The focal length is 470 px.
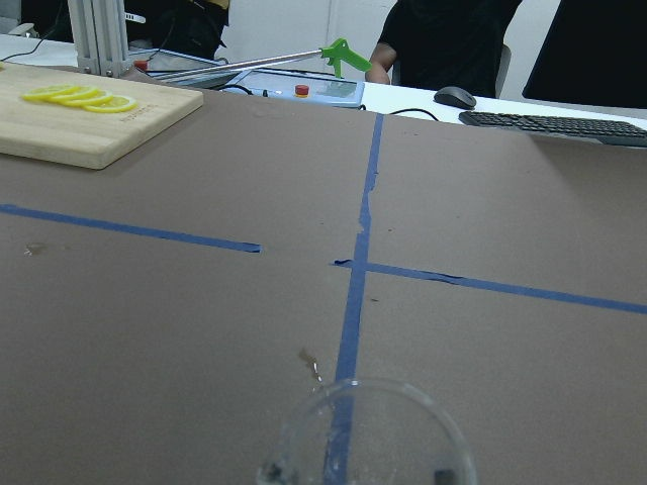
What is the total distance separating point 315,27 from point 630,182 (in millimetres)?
2148

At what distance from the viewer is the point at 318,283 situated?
30.7 cm

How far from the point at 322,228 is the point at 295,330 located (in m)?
0.121

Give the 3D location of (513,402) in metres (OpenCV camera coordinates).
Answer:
(0.096, 0.082, 0.237)

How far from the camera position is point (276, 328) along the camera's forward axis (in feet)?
0.870

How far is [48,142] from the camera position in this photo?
0.413 metres

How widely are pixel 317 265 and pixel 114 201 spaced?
0.573 ft

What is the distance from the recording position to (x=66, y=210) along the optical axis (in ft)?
1.155

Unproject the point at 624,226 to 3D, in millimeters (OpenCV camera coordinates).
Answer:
(277, -13, 431)

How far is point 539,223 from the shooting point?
41.7cm

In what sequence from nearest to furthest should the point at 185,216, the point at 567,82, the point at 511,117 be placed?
the point at 185,216 < the point at 567,82 < the point at 511,117

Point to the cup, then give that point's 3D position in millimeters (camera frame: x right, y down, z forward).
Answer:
(376, 433), at (23, 87, 211)

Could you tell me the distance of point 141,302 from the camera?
272 millimetres

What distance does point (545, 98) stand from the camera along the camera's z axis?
69.7 cm

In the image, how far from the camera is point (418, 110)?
109.2 centimetres

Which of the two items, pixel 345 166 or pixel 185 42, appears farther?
pixel 185 42

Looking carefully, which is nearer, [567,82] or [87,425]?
[87,425]

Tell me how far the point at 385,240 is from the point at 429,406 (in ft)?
0.514
